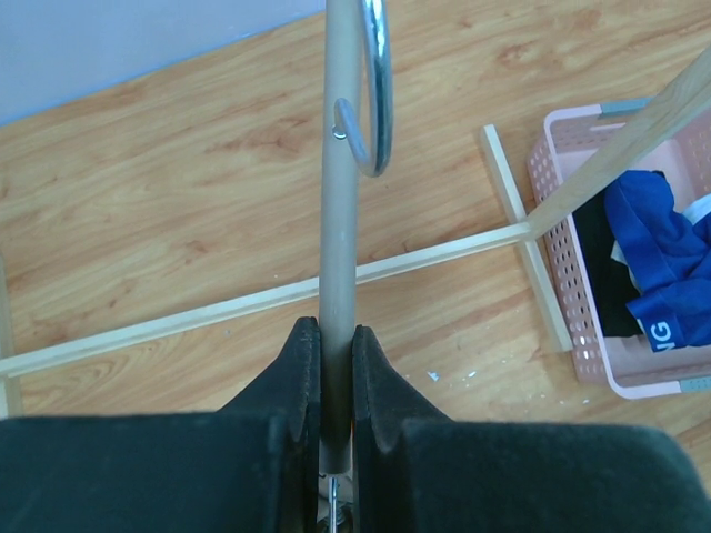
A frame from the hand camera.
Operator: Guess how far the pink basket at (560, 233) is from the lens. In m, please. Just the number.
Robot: 0.511
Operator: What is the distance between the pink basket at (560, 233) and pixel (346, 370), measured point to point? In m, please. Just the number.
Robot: 0.445
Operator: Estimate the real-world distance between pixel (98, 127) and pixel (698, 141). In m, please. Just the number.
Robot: 0.715
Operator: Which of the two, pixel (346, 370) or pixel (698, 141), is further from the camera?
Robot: pixel (698, 141)
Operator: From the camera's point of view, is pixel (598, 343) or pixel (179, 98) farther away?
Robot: pixel (179, 98)
